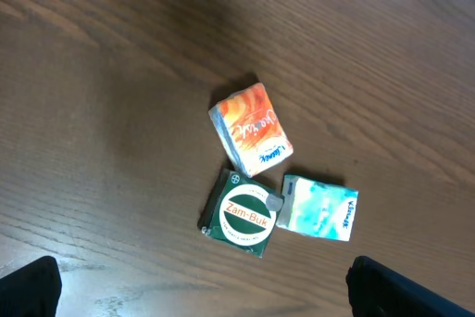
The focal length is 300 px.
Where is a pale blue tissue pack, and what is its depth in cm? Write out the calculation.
Pixel: (317, 213)
Opposite edges: (311, 235), (322, 182)
Size in the image = √((322 − 311)² + (235 − 182)²) = 54 px
Actual size ≈ 5.2 cm
Distance = focal length × actual size ÷ size in the image = 300 × 5.2 ÷ 54 = 28.9 cm
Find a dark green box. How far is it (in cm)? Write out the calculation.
Pixel: (243, 208)
Opposite edges: (209, 199), (274, 225)
Size in the image = √((274 − 209)² + (225 − 199)²) = 70 px
Actual size ≈ 6.6 cm
Distance = focal length × actual size ÷ size in the image = 300 × 6.6 ÷ 70 = 28.3 cm
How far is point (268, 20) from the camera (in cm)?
30.4
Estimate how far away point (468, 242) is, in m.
0.383
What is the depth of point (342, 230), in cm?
29.6
